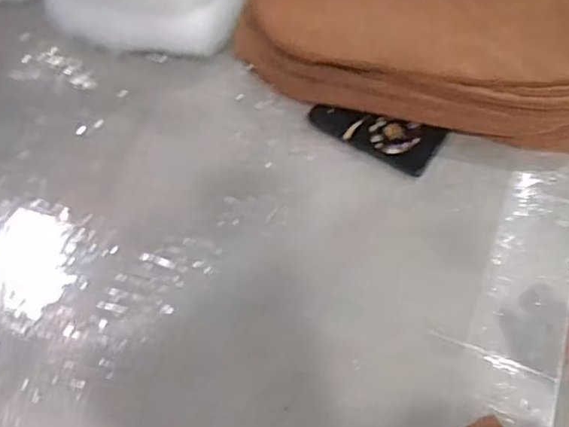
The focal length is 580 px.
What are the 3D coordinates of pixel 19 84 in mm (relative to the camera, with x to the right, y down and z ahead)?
(-319, -152, 857)

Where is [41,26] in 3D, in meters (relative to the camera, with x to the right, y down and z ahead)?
(-0.294, -0.227, 0.868)

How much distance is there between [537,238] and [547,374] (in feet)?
0.53

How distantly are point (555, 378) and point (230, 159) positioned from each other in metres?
0.46

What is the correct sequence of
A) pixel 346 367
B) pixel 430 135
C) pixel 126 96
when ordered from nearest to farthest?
1. pixel 346 367
2. pixel 430 135
3. pixel 126 96

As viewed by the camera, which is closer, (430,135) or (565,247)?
(565,247)

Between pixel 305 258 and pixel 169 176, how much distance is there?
0.654 ft

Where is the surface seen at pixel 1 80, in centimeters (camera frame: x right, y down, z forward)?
(-34.4, -15.9, 87.0)

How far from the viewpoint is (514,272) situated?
612mm

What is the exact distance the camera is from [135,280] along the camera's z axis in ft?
2.33

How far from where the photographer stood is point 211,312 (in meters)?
0.68

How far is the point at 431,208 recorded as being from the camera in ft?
2.18

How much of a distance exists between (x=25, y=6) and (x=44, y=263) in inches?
13.56

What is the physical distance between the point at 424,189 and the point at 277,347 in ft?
0.82

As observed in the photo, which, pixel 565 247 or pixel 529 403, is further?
pixel 565 247

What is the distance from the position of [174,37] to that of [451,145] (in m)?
0.37

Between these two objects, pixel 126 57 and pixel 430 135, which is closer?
pixel 430 135

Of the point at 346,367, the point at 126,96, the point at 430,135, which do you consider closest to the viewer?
the point at 346,367

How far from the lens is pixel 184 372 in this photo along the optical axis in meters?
0.65

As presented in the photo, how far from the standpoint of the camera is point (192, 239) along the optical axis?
718 mm

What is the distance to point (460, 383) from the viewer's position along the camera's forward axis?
56.8cm

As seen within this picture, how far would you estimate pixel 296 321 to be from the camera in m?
0.65

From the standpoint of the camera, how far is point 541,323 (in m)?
0.59
